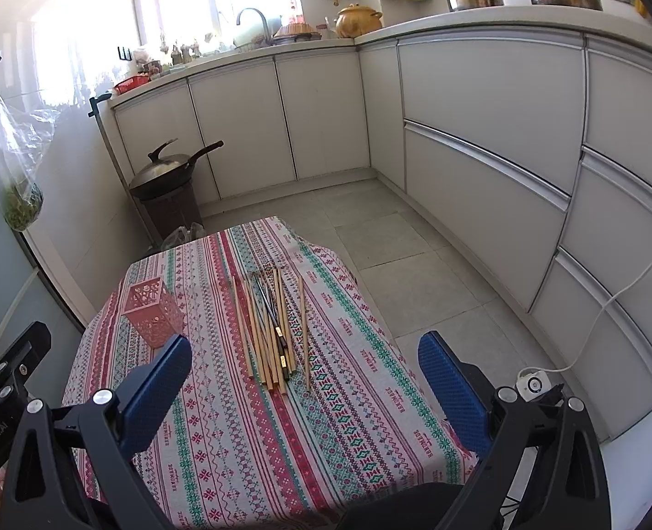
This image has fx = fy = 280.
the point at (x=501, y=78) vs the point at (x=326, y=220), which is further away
The point at (x=326, y=220)
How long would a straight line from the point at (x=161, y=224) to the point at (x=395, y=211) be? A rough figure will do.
1.02 m
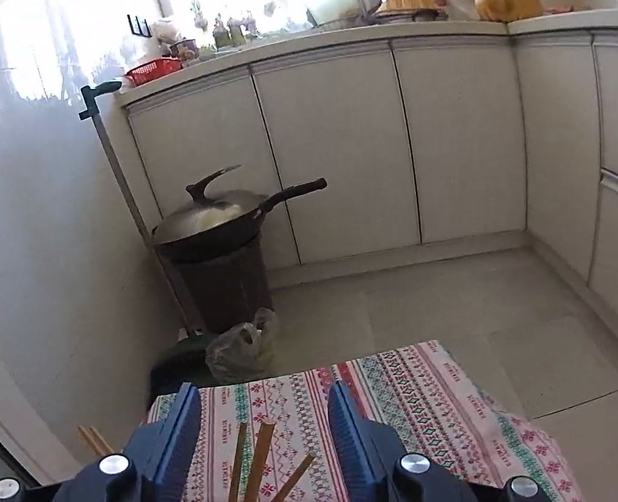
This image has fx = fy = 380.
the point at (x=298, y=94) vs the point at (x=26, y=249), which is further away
The point at (x=298, y=94)
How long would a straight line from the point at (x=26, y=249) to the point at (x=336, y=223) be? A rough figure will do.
0.86 m
